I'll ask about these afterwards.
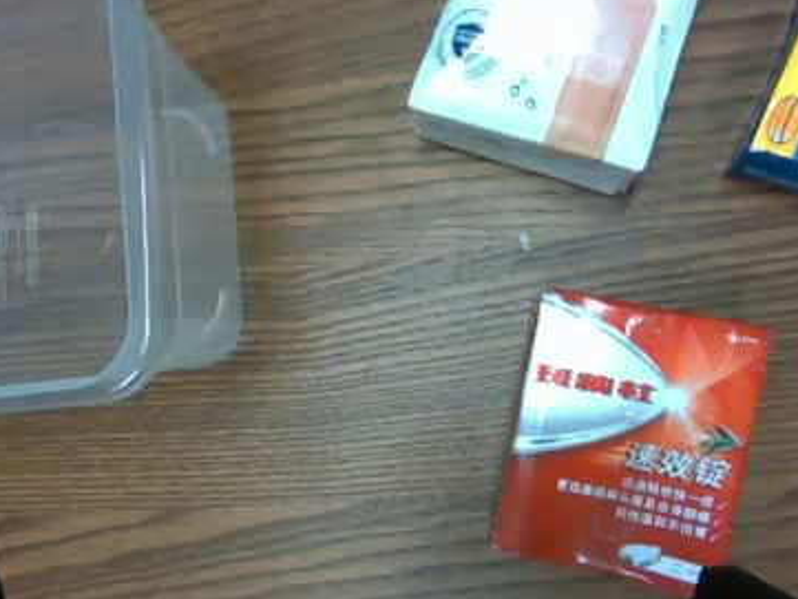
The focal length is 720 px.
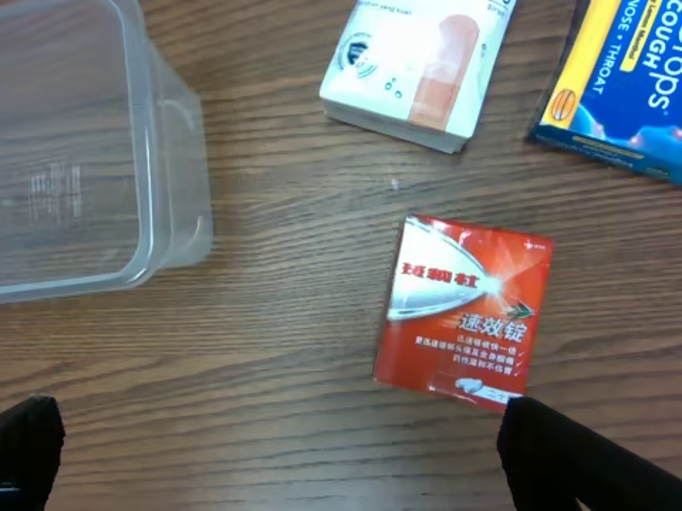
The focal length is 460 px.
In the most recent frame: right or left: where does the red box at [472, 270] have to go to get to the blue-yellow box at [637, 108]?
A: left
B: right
B: right
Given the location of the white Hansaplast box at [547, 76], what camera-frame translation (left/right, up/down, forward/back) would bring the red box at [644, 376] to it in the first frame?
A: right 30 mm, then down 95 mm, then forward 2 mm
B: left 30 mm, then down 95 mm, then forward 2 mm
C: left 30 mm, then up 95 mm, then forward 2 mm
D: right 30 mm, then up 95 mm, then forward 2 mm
C: left 30 mm, then up 95 mm, then forward 2 mm
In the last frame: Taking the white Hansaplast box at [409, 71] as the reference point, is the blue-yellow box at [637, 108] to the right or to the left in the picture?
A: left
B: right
B: right
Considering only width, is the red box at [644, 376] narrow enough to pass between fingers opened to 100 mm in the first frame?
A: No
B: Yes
B: Yes
